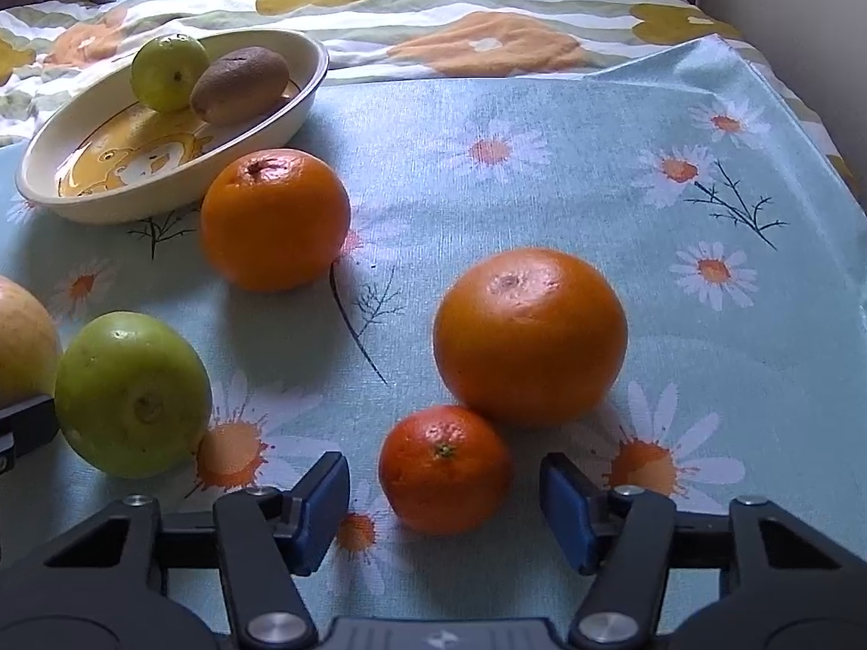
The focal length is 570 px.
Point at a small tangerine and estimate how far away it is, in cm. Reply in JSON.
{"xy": [445, 467], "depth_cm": 14.1}
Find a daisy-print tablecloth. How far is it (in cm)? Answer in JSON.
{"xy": [585, 116], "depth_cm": 30.0}
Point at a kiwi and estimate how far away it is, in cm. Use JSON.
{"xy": [241, 72], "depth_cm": 28.4}
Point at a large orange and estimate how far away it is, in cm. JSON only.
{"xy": [528, 335], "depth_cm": 15.1}
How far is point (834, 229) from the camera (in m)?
0.22
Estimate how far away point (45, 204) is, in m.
0.22
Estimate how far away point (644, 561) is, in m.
0.07
